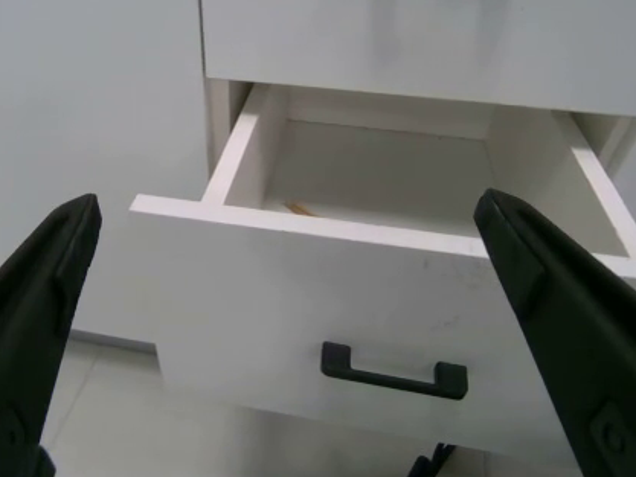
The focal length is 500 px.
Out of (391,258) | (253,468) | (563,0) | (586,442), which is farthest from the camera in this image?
(253,468)

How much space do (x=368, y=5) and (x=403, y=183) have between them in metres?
0.280

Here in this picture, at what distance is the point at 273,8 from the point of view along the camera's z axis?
40.9 centimetres

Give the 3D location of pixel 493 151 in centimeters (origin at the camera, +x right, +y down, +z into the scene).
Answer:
(23.3, -11.7, 70.0)

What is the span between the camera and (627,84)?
0.433 metres

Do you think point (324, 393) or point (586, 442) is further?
point (324, 393)

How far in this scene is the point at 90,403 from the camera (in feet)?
2.407

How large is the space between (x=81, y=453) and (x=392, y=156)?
61.8cm

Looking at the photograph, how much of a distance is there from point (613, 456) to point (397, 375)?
300 millimetres

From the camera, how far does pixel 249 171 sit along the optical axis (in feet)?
1.545

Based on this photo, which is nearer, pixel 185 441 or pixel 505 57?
pixel 505 57

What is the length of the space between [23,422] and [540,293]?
0.104 m

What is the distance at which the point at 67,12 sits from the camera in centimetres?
41.8

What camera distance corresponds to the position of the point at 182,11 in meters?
0.413

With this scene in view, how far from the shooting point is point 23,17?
1.385ft

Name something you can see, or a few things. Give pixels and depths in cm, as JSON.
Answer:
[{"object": "pulled-out white drawer", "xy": [380, 285], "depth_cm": 31.3}]

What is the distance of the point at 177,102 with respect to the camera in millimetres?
465

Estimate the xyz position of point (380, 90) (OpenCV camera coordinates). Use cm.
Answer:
(5.3, -13.0, 44.7)
